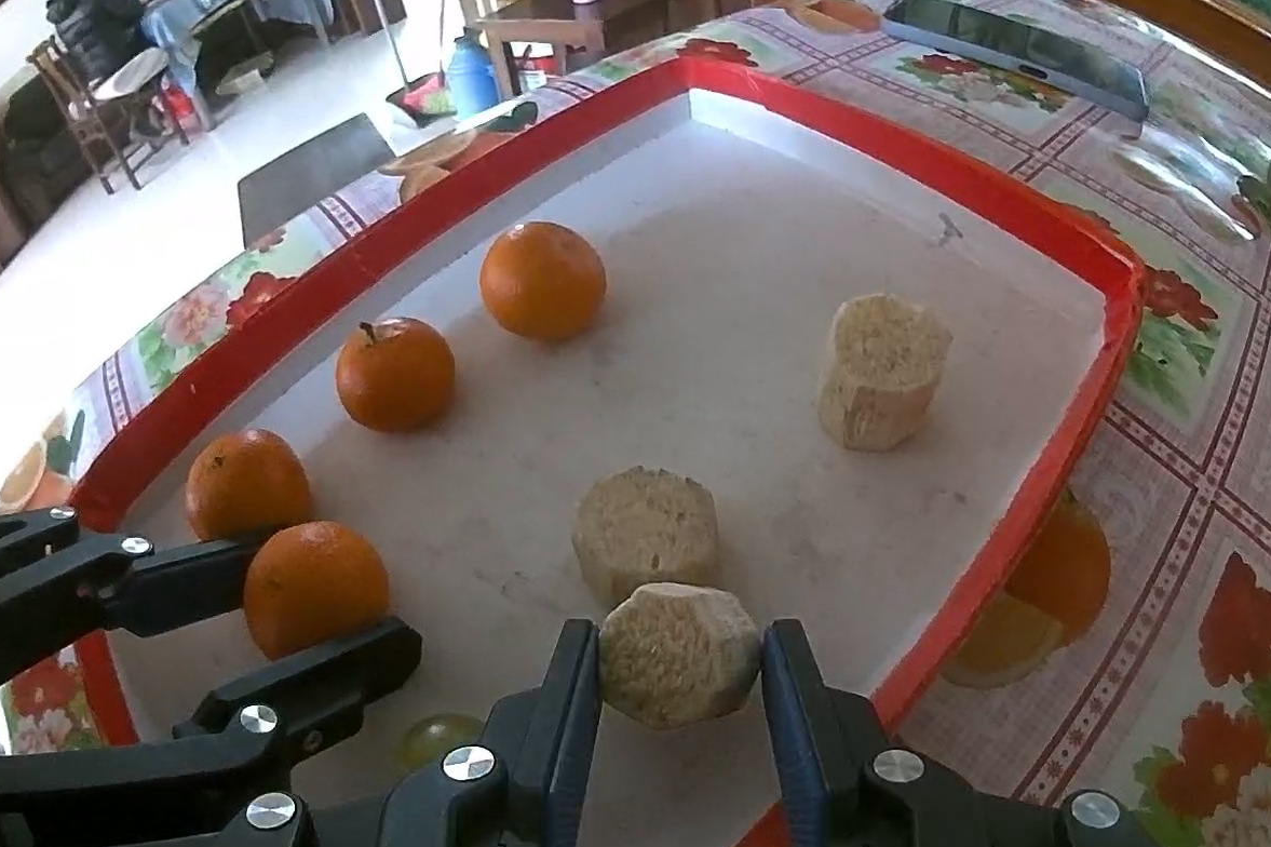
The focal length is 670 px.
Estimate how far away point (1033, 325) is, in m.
0.181
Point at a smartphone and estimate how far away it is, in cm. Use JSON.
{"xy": [1078, 67], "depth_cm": 27.6}
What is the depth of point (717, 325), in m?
0.190
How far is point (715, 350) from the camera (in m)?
0.185
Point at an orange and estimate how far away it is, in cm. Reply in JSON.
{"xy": [544, 277], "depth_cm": 17.1}
